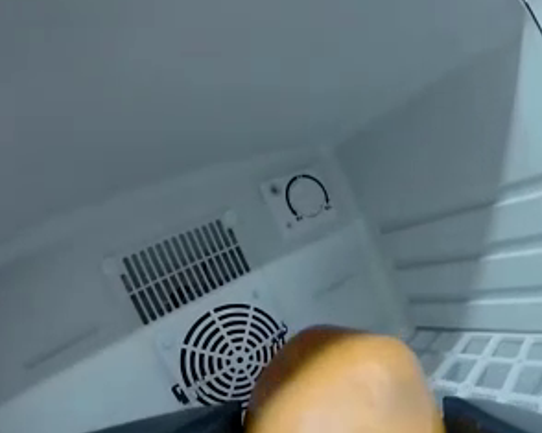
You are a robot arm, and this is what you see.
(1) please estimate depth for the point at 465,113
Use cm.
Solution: 16.9 centimetres
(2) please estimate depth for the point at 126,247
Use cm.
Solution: 20.6 centimetres
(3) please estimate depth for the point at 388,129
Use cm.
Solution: 23.3 centimetres
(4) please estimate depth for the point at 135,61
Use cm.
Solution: 9.5 centimetres
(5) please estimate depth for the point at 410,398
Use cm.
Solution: 6.1 centimetres
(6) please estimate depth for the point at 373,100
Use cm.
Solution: 20.2 centimetres
